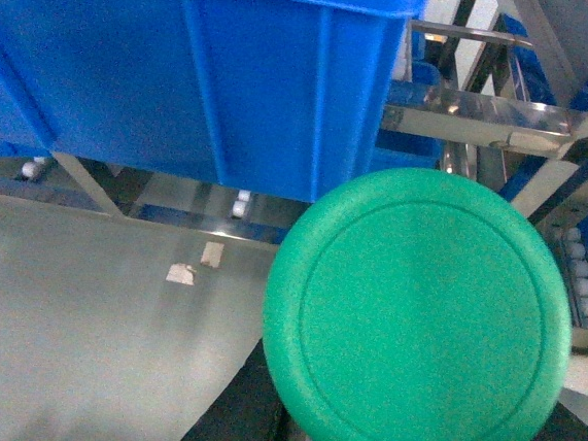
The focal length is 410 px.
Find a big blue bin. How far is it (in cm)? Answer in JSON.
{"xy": [130, 44], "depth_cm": 21.7}
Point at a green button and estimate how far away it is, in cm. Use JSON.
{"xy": [418, 317], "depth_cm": 6.6}
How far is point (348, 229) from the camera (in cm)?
6.4
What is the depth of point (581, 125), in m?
0.399
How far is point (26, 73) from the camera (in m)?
0.253
